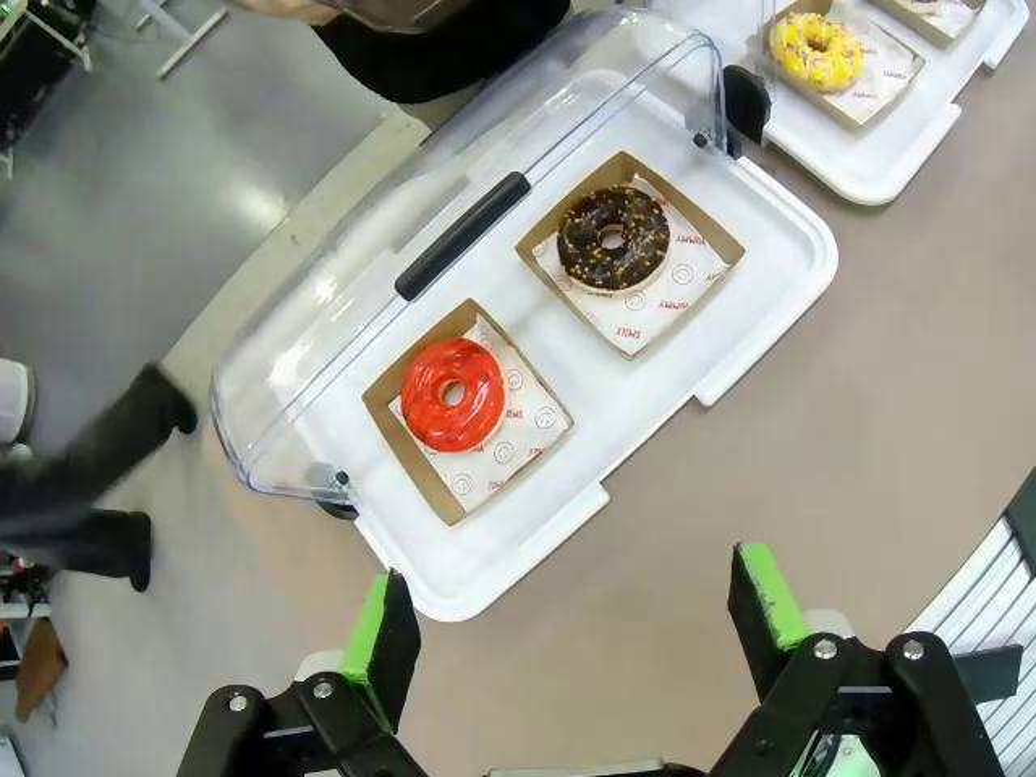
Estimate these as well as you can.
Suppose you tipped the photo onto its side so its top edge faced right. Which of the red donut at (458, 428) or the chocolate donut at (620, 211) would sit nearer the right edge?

The chocolate donut

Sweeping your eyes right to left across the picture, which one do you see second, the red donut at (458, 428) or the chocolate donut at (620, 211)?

The red donut

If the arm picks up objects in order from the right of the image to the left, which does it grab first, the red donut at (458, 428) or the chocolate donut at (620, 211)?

The chocolate donut

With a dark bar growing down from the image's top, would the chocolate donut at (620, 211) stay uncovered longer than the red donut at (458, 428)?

No

